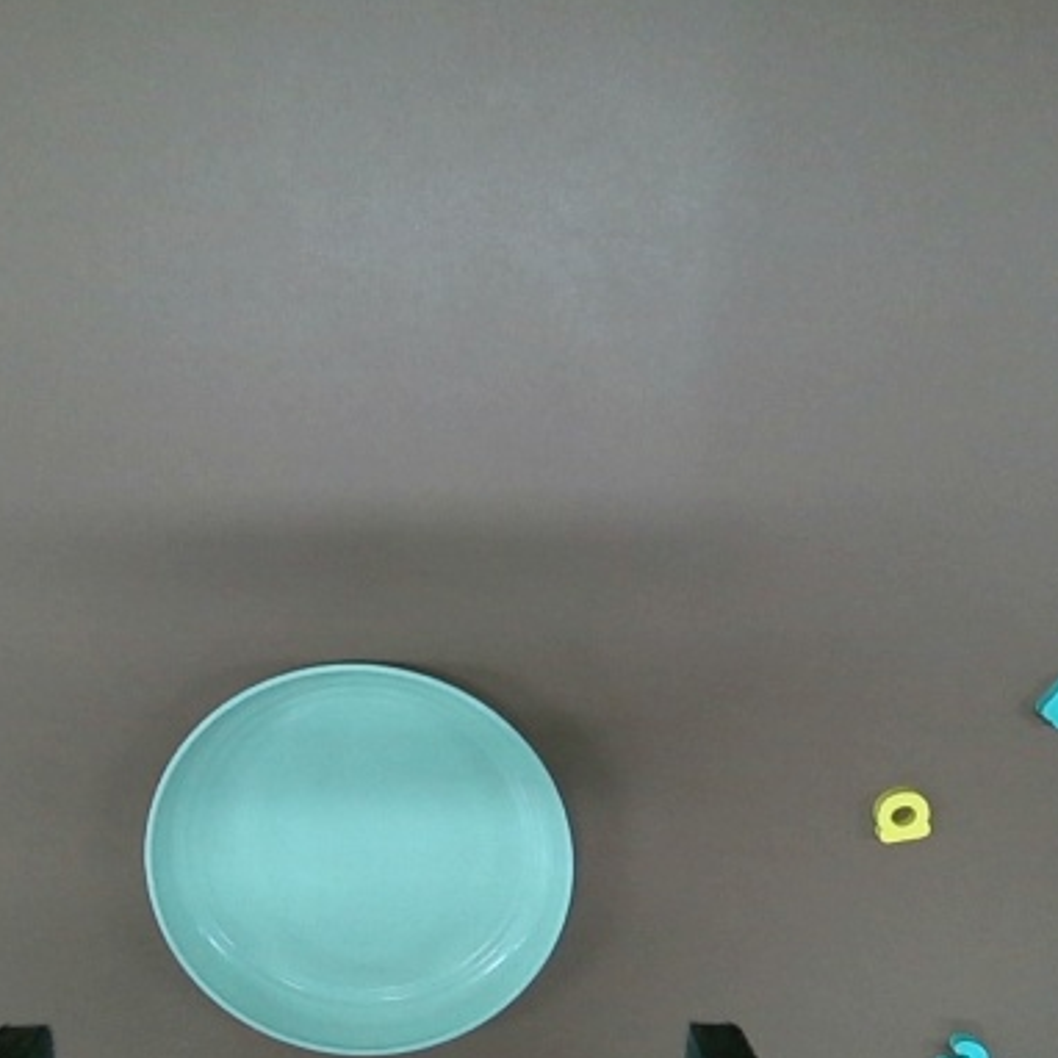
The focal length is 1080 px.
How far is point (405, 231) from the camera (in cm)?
45.0
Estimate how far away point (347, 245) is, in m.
0.45
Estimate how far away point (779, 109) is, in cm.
43.6
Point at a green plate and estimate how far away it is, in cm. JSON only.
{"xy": [361, 846], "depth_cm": 51.4}
